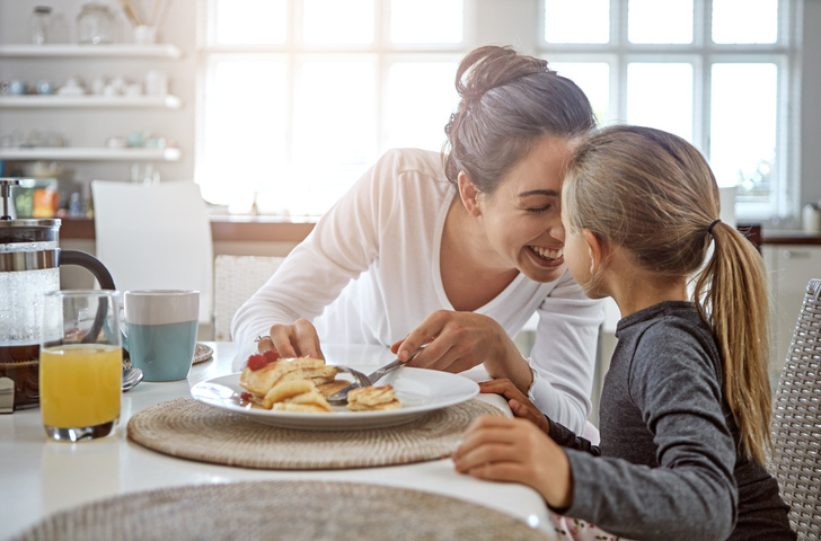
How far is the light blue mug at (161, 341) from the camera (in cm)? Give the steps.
Edges: (161, 290), (161, 381)
Physical span ≈ 12.6 cm
Apparent span = 381 - 290 = 91 px
Focal length ≈ 730 px
Distance = focal length * physical span / apparent span = 730 * 12.6 / 91 = 101.1 cm
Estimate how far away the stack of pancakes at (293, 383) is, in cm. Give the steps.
Edges: (243, 370), (335, 376)
Physical span ≈ 10.0 cm
Apparent span = sqrt((335 - 243)^2 + (376 - 370)^2) = 92 px
Distance = focal length * physical span / apparent span = 730 * 10.0 / 92 = 79.3 cm
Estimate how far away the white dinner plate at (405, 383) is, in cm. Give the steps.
Edges: (195, 399), (478, 390)
Physical span ≈ 29.7 cm
Apparent span = sqrt((478 - 195)^2 + (399 - 390)^2) = 283 px
Distance = focal length * physical span / apparent span = 730 * 29.7 / 283 = 76.6 cm
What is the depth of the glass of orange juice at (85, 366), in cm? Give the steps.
Edges: (80, 290), (80, 440)
Physical span ≈ 13.8 cm
Apparent span = 440 - 290 = 150 px
Distance = focal length * physical span / apparent span = 730 * 13.8 / 150 = 67.2 cm
